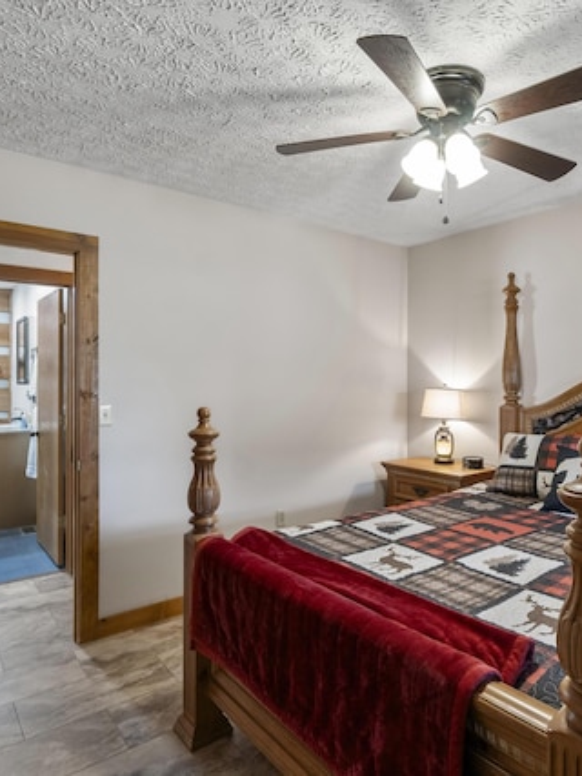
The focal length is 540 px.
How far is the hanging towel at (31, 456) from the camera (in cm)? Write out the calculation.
Opposite edges: (31, 435), (31, 478)
Actual size ≈ 37.2 cm
Size in pixels = 478 − 435 = 43 px
Distance from the camera = focal length × actual size ÷ size in pixels = 540 × 37.2 ÷ 43 = 467.2 cm
